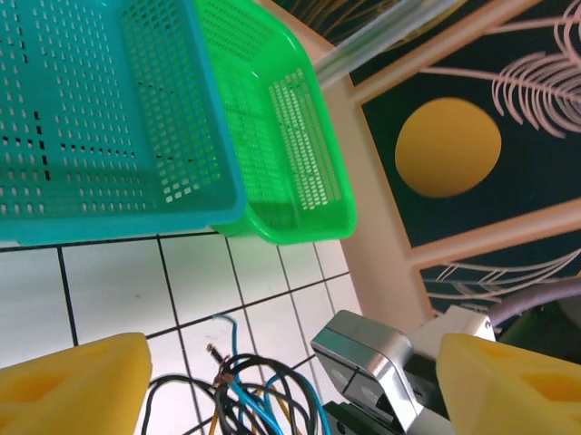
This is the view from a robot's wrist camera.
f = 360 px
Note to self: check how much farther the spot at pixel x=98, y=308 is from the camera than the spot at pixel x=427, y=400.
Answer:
18.2 centimeters
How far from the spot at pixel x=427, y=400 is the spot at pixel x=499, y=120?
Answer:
58.7 centimeters
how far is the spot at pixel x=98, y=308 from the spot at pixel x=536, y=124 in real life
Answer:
65.3 centimeters
